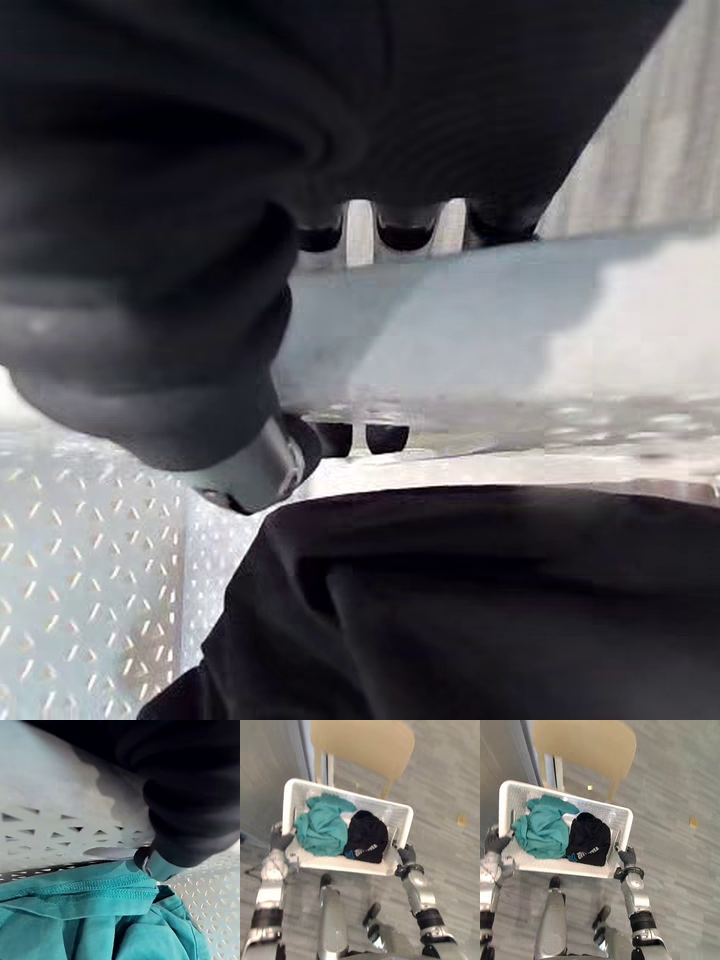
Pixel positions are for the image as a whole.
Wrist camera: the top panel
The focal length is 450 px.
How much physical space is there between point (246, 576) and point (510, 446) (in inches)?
3.92

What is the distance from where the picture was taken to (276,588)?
143 millimetres

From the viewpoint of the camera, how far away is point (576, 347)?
77mm

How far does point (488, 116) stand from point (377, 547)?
11.9cm

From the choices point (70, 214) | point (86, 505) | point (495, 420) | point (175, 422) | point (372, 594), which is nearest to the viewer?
point (70, 214)

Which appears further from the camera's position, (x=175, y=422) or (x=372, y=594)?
(x=372, y=594)

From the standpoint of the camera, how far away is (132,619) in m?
0.273

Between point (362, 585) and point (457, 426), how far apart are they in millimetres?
56

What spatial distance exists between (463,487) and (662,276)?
0.355 feet

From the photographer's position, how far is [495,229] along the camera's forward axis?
9.6 cm

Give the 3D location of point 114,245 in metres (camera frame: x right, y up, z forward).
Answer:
(-0.025, 0.012, 0.048)

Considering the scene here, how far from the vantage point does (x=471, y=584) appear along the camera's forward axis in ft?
0.417

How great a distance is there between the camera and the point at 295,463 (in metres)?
0.096

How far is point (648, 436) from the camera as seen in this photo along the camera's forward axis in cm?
11.7

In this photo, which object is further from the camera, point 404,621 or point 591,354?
point 404,621

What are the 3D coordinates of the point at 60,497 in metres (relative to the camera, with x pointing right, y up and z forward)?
(-0.137, -0.063, 0.213)

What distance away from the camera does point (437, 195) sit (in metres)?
0.081

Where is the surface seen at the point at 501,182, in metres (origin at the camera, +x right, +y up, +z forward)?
(0.024, 0.030, 0.077)

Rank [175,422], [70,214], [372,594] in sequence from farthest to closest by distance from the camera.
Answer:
[372,594]
[175,422]
[70,214]

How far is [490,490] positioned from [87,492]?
23.3 centimetres

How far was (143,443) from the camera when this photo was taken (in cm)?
7.0

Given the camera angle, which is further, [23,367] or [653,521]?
[653,521]

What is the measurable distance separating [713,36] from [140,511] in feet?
2.644
